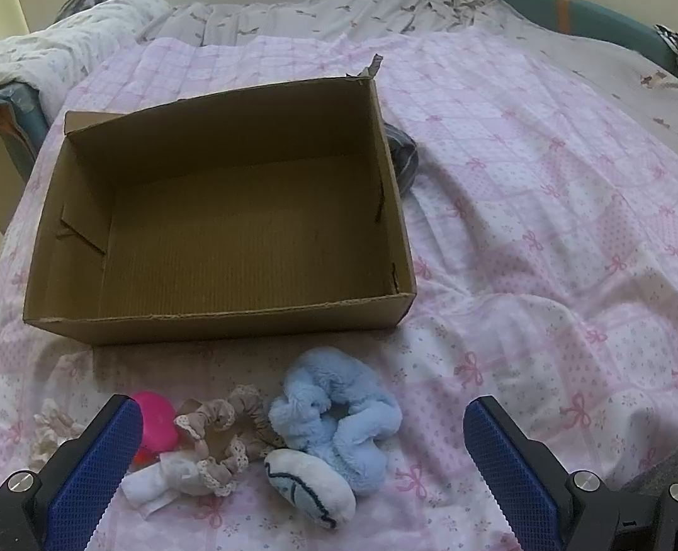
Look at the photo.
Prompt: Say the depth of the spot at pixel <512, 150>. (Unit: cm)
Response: 44.2 cm.

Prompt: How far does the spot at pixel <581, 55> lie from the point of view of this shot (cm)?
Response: 77.0 cm.

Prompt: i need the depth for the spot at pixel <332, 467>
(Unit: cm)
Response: 19.1 cm.

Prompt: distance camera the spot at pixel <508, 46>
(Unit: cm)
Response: 79.5 cm.

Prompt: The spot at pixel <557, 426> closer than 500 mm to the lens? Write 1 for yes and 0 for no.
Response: 1

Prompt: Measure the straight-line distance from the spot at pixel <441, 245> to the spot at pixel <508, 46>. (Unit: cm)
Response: 78.3 cm.

